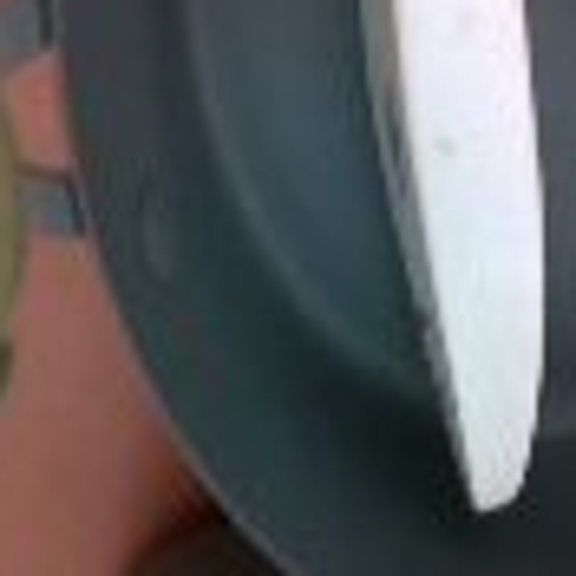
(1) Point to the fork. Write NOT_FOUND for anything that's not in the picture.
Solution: NOT_FOUND
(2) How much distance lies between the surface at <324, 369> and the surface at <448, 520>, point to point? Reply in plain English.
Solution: The vector from the surface at <324, 369> to the surface at <448, 520> has a length of 1.2 inches.
